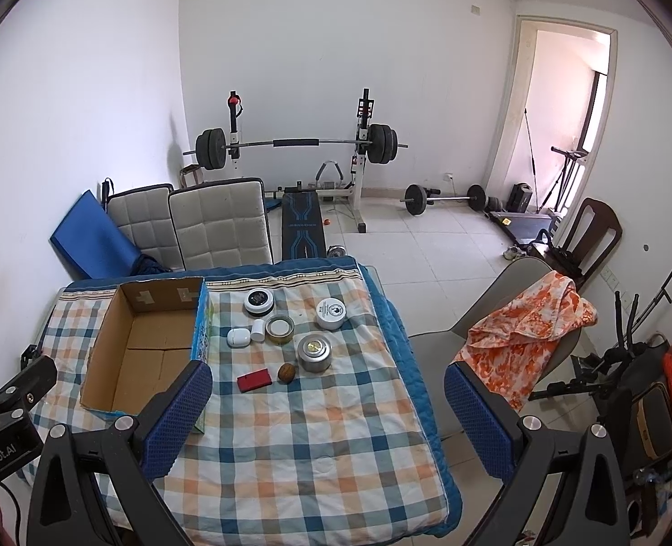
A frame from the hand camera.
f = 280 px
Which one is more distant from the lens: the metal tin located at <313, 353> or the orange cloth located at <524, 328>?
the orange cloth

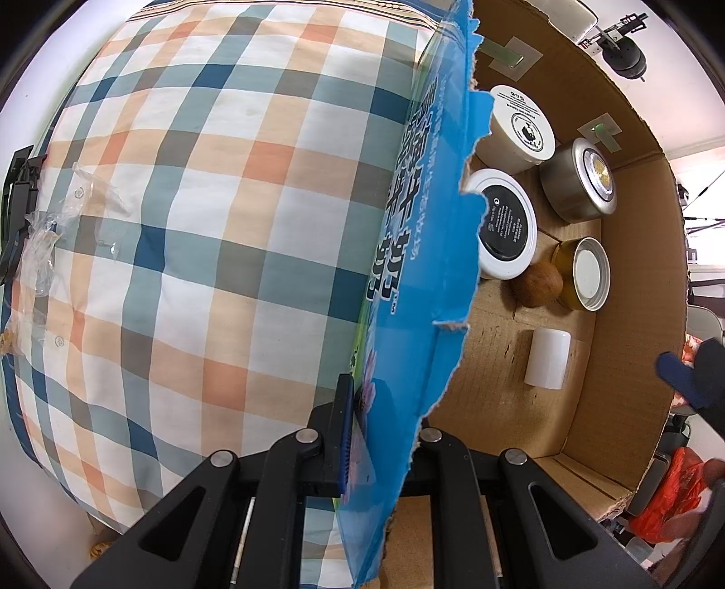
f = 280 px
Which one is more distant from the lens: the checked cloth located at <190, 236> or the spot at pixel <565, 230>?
the spot at pixel <565, 230>

